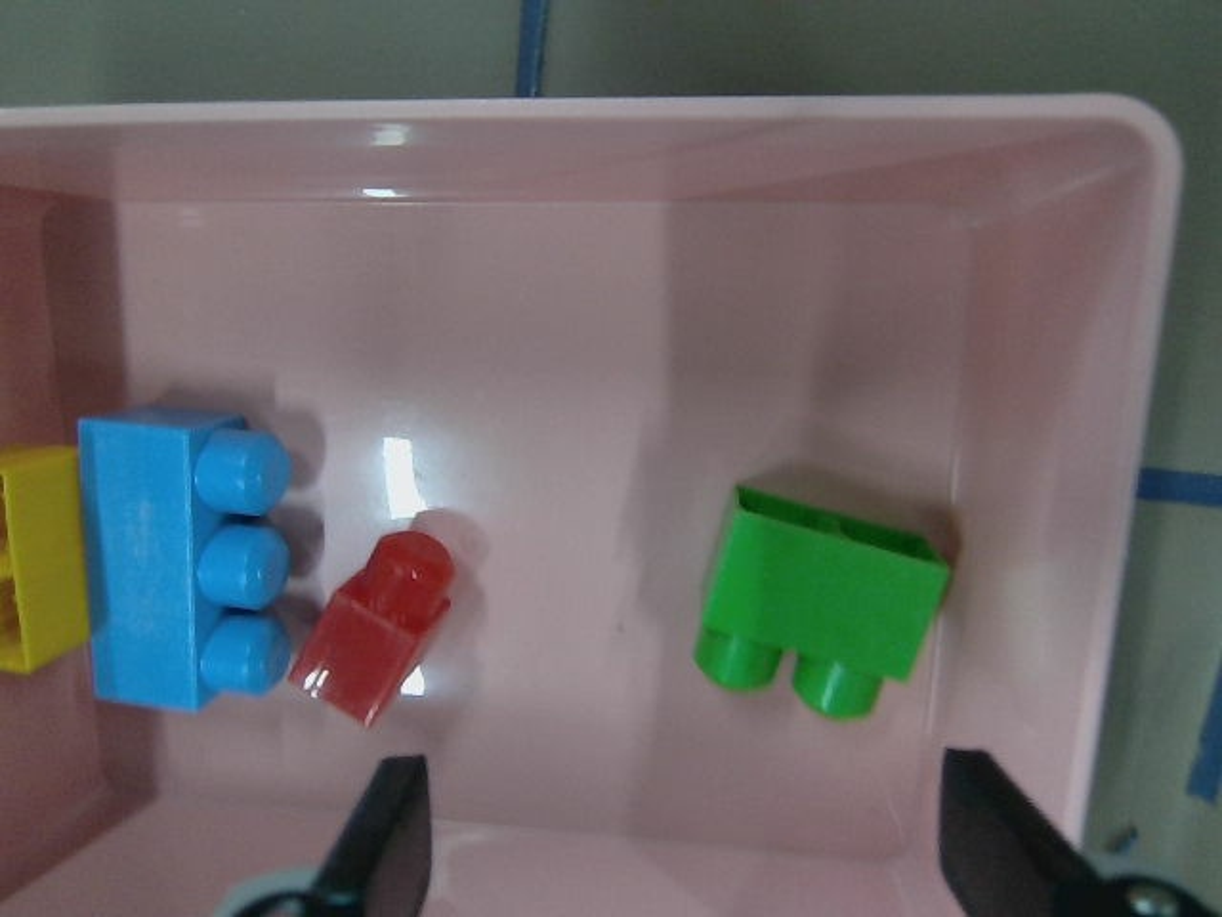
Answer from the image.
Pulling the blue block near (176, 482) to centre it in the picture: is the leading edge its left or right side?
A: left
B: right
B
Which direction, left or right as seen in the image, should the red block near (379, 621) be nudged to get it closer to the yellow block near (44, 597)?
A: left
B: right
A
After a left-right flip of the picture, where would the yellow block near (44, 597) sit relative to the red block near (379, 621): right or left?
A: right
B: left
A
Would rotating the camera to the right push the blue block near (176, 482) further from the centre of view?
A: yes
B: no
A
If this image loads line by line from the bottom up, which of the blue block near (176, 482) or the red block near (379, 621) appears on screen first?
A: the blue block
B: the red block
B
